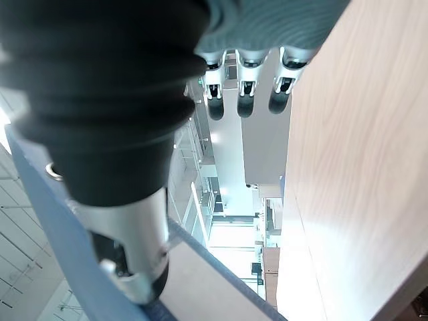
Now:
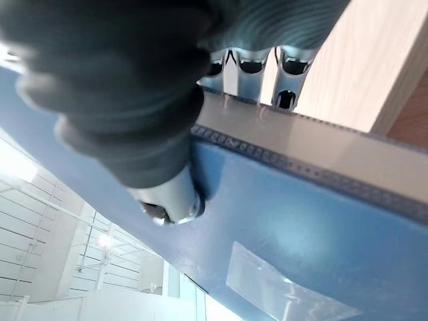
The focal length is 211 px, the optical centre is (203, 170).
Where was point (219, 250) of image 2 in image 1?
out of view
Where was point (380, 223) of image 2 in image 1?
out of view
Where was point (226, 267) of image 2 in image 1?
out of view
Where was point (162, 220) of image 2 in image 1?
on the gripper
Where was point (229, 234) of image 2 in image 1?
out of view
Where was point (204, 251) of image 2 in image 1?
out of view
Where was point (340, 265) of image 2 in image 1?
out of view
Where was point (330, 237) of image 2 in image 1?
out of view
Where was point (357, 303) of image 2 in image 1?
out of view
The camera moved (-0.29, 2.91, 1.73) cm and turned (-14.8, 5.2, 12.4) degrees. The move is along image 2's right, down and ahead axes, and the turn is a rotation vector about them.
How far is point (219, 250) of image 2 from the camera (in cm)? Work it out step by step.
In image 1: out of view, so can't triangulate
Depth by eye: about 15.2 cm
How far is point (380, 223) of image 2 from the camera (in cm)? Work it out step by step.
In image 1: out of view, so can't triangulate
Depth by eye: about 6.7 cm
